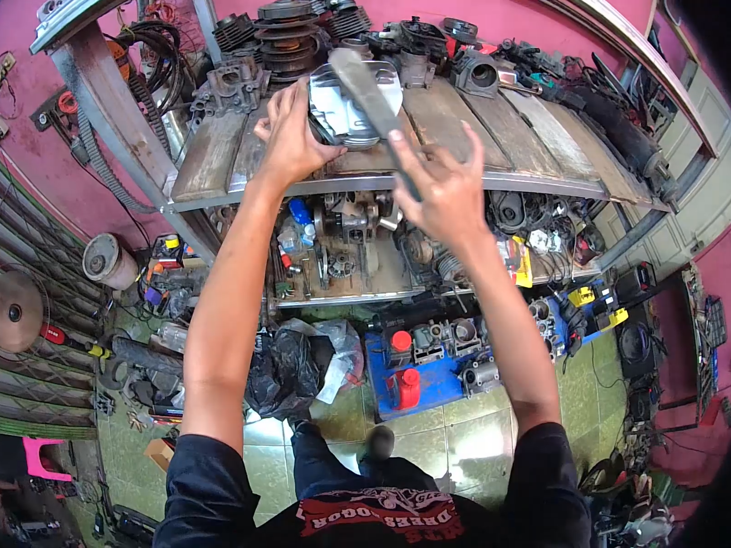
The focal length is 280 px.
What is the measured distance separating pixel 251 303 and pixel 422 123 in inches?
17.71

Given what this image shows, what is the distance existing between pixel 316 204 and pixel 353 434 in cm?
102.3

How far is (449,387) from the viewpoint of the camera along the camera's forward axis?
33.18 inches

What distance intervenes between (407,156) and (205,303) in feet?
0.901

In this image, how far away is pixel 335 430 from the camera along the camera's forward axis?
1.187 meters

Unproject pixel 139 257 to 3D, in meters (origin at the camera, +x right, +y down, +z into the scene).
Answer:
(-1.491, -0.113, 1.433)

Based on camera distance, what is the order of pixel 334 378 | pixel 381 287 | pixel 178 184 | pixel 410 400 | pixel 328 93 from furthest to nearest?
1. pixel 334 378
2. pixel 381 287
3. pixel 410 400
4. pixel 178 184
5. pixel 328 93

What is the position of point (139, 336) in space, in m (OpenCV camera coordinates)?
(-1.321, 0.380, 1.243)

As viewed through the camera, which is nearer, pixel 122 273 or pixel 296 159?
pixel 296 159

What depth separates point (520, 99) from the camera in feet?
1.973

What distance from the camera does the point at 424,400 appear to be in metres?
0.828

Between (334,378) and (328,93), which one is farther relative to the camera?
(334,378)

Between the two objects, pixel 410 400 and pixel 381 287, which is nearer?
pixel 410 400

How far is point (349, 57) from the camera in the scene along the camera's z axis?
9.37 inches

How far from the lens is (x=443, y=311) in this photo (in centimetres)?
135.4

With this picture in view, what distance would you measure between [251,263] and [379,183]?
24.5cm

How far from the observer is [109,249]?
1118 mm

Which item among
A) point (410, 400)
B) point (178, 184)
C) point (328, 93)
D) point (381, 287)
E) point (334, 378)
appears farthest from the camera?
point (334, 378)

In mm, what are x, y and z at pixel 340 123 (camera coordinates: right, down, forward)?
(-28, -191, 320)

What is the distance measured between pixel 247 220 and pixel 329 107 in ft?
0.583

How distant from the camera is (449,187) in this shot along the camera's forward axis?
272 mm

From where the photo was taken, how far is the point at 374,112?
272 millimetres

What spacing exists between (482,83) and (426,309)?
103.7 cm
